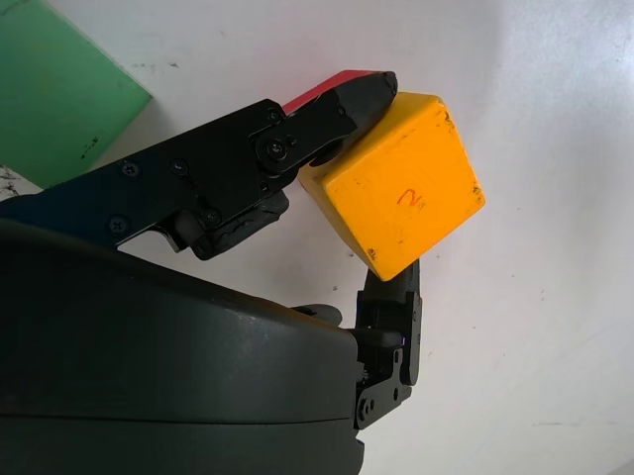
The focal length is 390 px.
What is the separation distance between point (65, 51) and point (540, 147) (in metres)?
0.289

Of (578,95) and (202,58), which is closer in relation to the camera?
(202,58)

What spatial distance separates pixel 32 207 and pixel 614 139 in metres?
0.384

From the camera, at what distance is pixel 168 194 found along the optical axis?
3.06 inches

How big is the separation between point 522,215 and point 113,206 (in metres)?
0.303

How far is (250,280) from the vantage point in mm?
231

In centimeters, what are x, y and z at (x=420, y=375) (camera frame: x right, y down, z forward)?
(8.1, 11.6, 32.9)

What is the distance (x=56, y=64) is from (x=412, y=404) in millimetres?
338

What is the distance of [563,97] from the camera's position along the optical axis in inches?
10.75

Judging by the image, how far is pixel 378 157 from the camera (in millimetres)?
114

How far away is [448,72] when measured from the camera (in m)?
0.229

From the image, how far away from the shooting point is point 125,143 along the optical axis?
0.579 feet

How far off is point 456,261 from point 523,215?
0.221ft

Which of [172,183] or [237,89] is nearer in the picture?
[172,183]

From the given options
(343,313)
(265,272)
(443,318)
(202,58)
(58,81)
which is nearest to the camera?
(58,81)

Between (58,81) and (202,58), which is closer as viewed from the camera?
(58,81)

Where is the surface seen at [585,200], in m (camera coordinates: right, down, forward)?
(0.222, -0.033, 0.329)

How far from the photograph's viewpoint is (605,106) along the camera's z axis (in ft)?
0.963

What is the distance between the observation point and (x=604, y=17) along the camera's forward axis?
0.260 metres

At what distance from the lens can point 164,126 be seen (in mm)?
181

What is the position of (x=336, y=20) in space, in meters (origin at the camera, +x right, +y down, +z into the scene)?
(0.005, -0.109, 0.194)

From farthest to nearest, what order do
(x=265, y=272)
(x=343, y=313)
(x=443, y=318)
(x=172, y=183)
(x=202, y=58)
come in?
(x=443, y=318)
(x=343, y=313)
(x=265, y=272)
(x=202, y=58)
(x=172, y=183)

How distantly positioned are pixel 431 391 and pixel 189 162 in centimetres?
32.8
